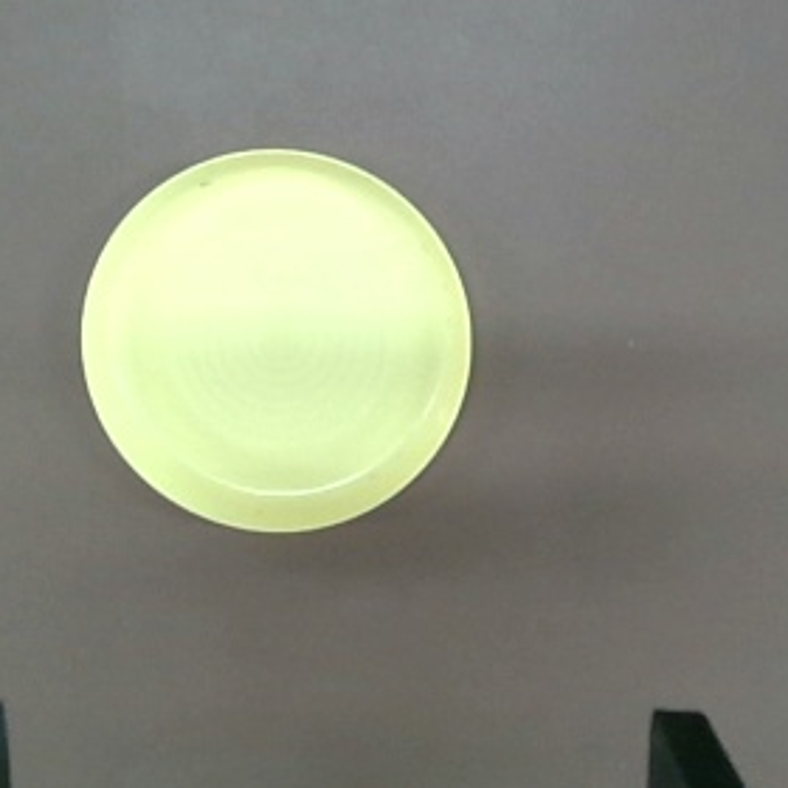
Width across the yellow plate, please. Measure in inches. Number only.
7.3
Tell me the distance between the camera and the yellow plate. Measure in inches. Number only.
20.9
